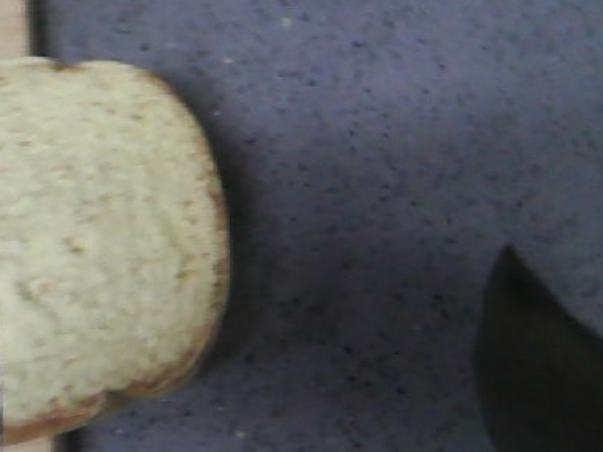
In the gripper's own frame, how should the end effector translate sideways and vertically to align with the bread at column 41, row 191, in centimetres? Left: 5.7 cm, down: 2.8 cm.
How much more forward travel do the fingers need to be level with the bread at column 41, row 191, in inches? 4.6 in.
